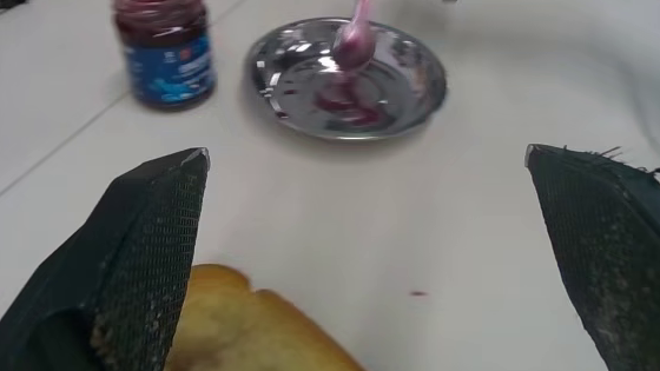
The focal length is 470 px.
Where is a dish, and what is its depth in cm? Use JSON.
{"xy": [420, 87], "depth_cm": 33.7}
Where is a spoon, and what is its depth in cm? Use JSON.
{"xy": [360, 22], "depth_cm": 35.3}
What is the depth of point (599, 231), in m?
0.076
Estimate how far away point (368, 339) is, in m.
0.212
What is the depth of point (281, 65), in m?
0.353
